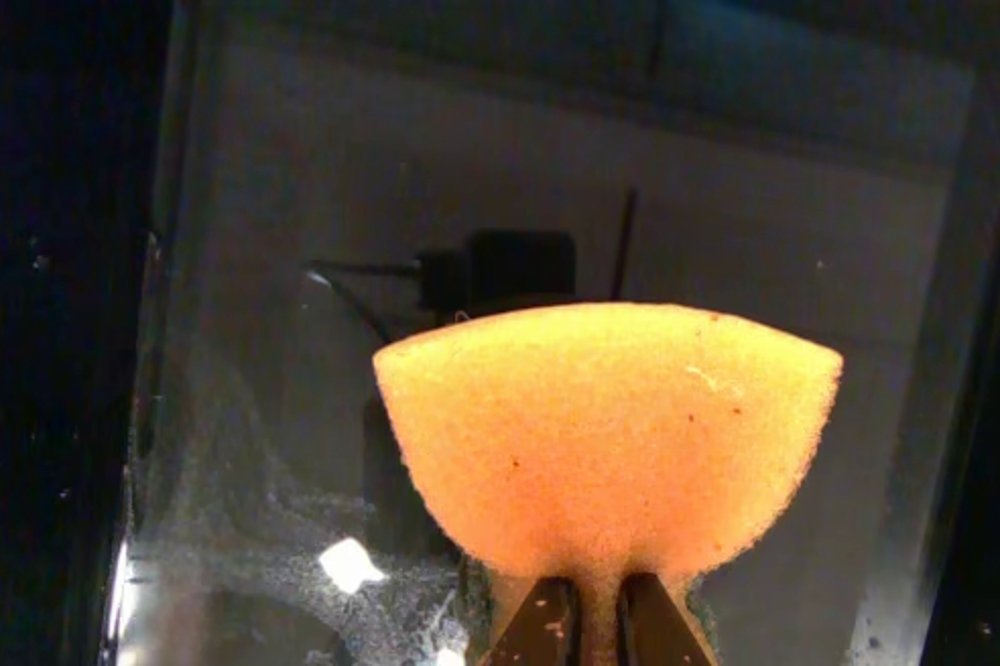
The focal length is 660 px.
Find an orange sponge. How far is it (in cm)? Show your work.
Pixel: (608, 437)
Opposite edges: (434, 331), (733, 559)
Apparent size = √((733 - 434)² + (559 - 331)²) = 376 px
Real size ≈ 5.1 cm
Distance from the camera = focal length · real size / apparent size = 660 · 5.1 / 376 = 9.0 cm
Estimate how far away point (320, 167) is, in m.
0.122
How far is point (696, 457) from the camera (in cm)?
8.7
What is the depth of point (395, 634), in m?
0.134
